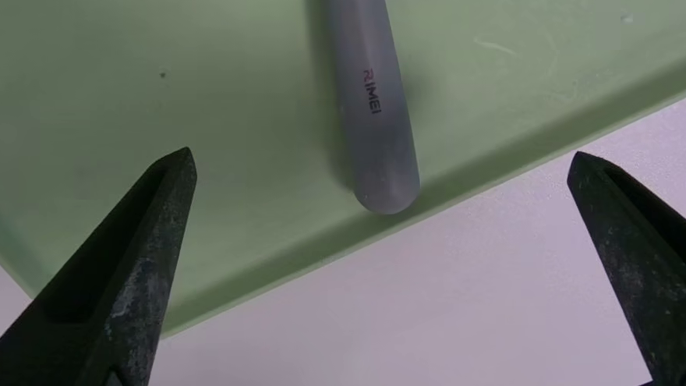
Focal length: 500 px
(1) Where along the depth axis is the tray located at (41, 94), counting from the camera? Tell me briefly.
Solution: Its depth is about 17.5 centimetres.
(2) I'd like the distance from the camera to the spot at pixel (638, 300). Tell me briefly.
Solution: 9.7 centimetres, roughly.
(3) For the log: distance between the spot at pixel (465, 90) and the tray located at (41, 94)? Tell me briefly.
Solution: Just about 15.0 centimetres.
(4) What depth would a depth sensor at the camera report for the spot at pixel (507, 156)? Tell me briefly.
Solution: The depth is 18.7 centimetres.
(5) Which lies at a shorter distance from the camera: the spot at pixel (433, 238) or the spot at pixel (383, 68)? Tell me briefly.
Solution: Pretty sure it's the spot at pixel (383, 68).
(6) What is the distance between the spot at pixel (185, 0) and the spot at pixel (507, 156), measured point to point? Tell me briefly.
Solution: ~12.6 centimetres
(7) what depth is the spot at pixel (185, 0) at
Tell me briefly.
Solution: Approximately 16.4 centimetres.
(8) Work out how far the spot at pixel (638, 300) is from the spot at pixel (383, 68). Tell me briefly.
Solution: Close to 9.6 centimetres.
